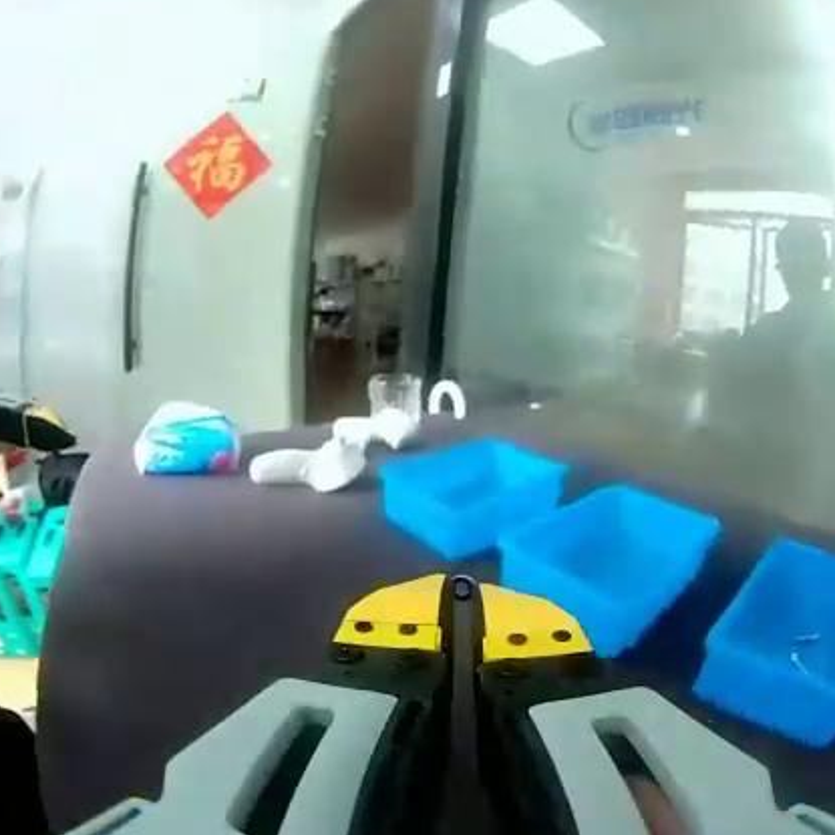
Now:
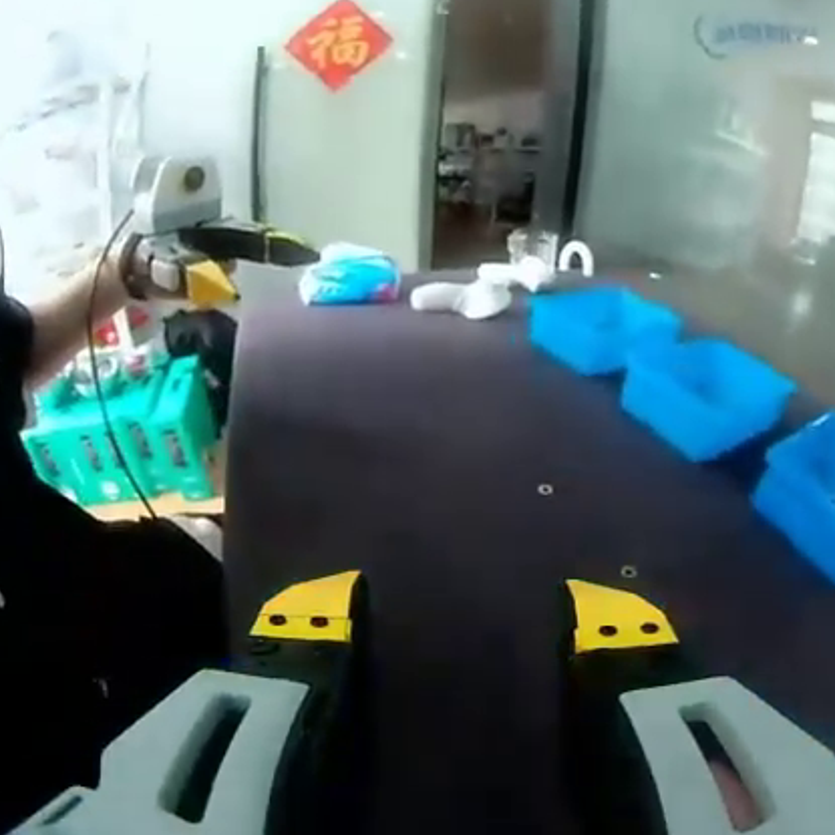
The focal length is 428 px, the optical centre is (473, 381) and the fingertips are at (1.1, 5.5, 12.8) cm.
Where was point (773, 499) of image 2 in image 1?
[722, 684]
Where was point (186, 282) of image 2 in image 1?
out of view
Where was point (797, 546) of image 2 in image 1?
[760, 722]
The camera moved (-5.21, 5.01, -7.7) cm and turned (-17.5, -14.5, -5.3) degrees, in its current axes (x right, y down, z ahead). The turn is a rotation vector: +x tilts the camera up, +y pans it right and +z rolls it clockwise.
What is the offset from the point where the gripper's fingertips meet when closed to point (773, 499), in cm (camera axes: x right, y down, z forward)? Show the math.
Same point in image 1: (722, 684)
Lens distortion: too large to triangulate
Depth by eye: about 25.6 cm
Right of the camera: about 22.7 cm
Down from the camera: about 8.9 cm
From the fingertips = (right, down, depth) - fingertips = (22.7, 8.9, 25.6) - (1.1, 5.5, 12.8) = (21.6, 3.4, 12.8) cm
Would the fingertips close on that exact spot? no
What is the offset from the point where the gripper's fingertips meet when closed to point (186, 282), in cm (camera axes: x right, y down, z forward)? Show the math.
Same point in image 1: out of view, so can't triangulate
Depth by eye: about 24.1 cm
Right of the camera: about -19.9 cm
Down from the camera: about -6.9 cm
From the fingertips = (right, down, depth) - fingertips = (-19.9, -6.9, 24.1) - (1.1, 5.5, 12.8) = (-21.0, -12.4, 11.3) cm
Would the fingertips close on that exact spot? no
